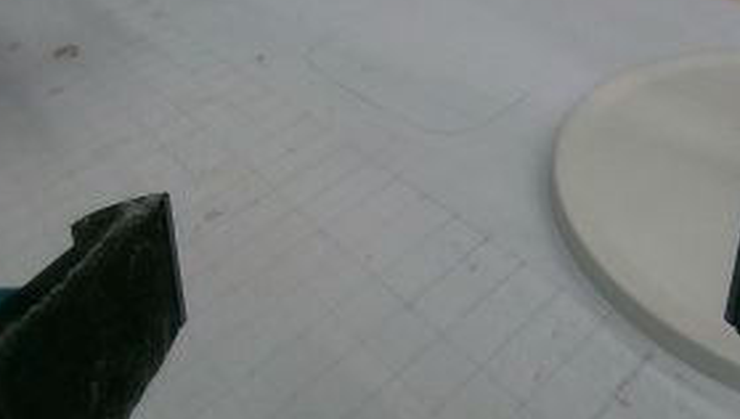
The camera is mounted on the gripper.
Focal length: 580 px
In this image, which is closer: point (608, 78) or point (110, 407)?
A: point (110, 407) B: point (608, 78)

A

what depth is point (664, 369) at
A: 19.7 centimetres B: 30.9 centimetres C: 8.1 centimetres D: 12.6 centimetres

A

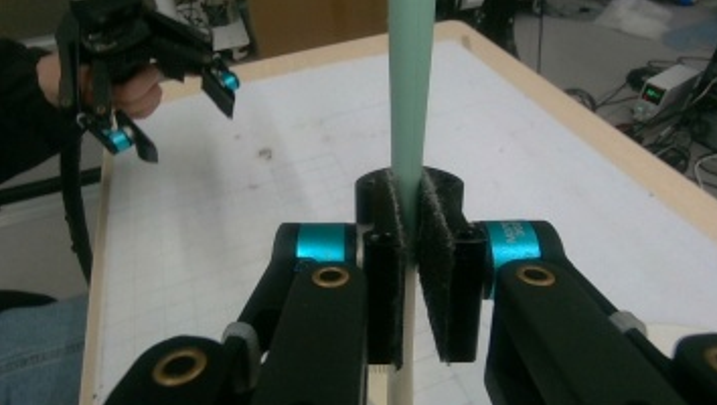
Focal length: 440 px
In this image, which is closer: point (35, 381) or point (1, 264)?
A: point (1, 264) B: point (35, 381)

B

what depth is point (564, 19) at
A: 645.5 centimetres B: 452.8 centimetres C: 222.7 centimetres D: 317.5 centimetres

C

